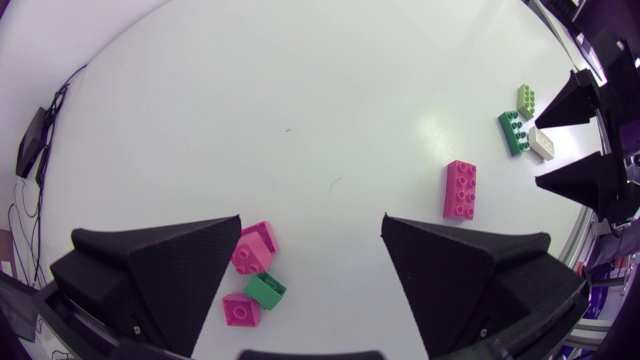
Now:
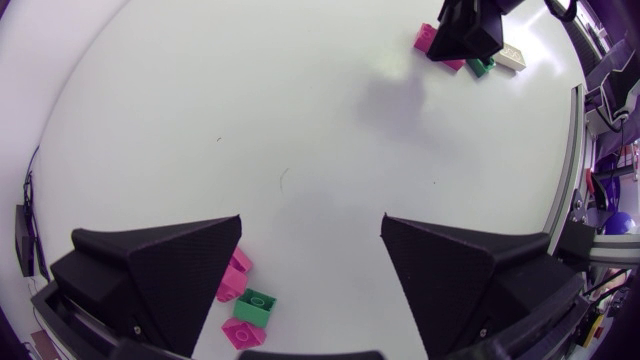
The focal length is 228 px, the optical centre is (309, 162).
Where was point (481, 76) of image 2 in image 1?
[514, 155]
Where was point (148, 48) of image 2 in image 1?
[239, 24]
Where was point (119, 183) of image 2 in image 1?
[168, 131]
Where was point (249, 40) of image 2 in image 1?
[338, 57]
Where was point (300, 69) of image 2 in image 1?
[376, 99]
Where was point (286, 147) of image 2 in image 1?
[346, 159]
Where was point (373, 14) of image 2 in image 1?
[445, 74]
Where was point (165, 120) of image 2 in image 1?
[240, 94]
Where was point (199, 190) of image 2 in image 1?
[253, 167]
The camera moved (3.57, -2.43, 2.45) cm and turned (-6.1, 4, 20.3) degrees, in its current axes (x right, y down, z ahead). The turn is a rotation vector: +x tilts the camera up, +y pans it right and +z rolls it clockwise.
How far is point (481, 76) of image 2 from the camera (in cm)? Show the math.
Same point in image 1: (514, 155)
Lens distortion: too large to triangulate
Depth ≈ 21.3 cm
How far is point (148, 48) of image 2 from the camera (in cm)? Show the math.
Same point in image 1: (239, 24)
Lens distortion: too large to triangulate
Depth ≈ 25.0 cm
